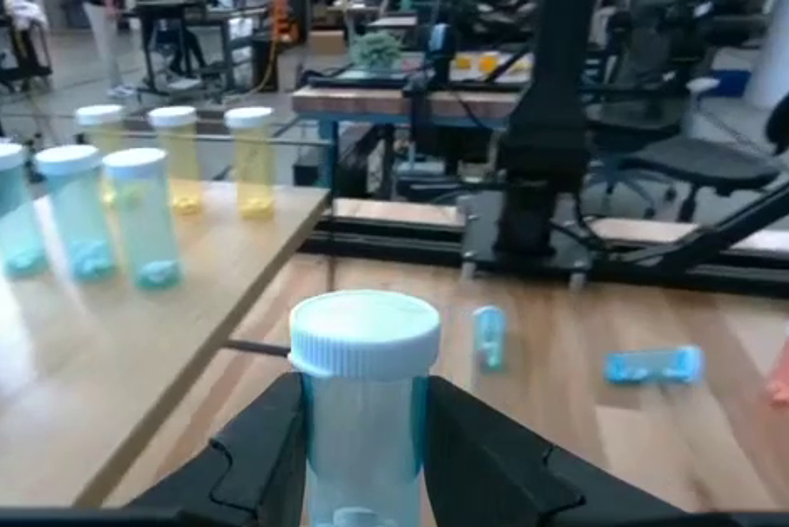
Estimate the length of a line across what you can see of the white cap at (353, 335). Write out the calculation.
True size ≈ 2.7 cm
Edge pixels: (291, 335), (438, 335)
Size in pixels = 438 − 291 = 147 px
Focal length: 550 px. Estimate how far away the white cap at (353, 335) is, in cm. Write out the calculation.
Distance from the camera = focal length × true size / size in pixels = 550 × 2.7 / 147 = 10.1 cm
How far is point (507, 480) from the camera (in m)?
0.067
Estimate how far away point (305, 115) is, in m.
1.578
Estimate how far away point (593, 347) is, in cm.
45.6
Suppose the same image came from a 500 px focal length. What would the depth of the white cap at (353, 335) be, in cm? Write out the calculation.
Distance from the camera = focal length × true size / size in pixels = 500 × 2.7 / 147 = 9.2 cm
